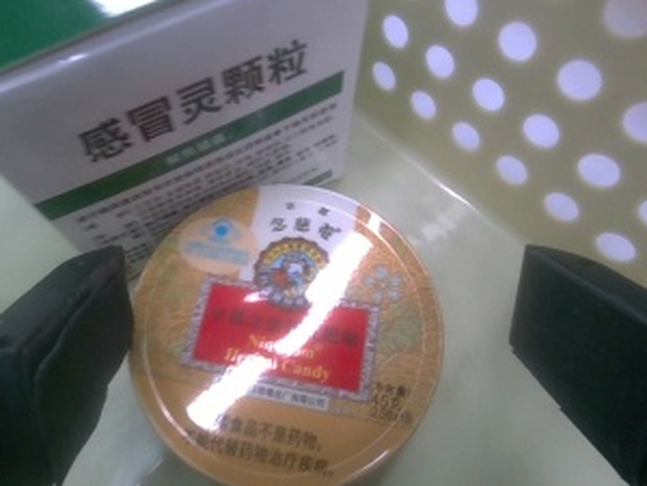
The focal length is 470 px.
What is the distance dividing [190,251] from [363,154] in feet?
0.227

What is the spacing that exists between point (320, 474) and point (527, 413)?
61mm

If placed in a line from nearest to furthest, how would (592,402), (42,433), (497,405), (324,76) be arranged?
1. (42,433)
2. (592,402)
3. (324,76)
4. (497,405)

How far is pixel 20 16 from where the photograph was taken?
0.068m

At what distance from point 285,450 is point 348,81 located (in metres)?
0.081

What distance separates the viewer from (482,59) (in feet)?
0.373

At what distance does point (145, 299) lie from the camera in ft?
0.342

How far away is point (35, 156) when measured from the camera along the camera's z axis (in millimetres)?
77

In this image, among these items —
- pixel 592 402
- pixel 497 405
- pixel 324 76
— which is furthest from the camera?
pixel 497 405

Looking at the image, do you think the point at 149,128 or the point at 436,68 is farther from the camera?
the point at 436,68

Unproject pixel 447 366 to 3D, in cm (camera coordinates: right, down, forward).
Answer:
(3.2, 3.2, 12.7)

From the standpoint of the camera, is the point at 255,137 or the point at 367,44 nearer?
the point at 255,137

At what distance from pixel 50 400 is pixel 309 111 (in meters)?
0.080

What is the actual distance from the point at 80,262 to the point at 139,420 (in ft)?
0.185

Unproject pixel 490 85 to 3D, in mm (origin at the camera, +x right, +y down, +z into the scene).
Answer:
(40, -38, 117)

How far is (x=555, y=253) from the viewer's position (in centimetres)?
9.1

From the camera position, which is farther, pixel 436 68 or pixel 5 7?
pixel 436 68

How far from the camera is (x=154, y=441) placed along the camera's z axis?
4.53 inches

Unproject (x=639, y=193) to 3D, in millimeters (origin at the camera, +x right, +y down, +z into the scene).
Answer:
(67, -11, 107)

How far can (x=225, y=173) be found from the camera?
11.1cm

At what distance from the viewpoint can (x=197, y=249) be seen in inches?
4.26

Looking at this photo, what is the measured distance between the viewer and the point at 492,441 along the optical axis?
120 mm

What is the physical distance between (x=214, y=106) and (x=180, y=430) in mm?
65
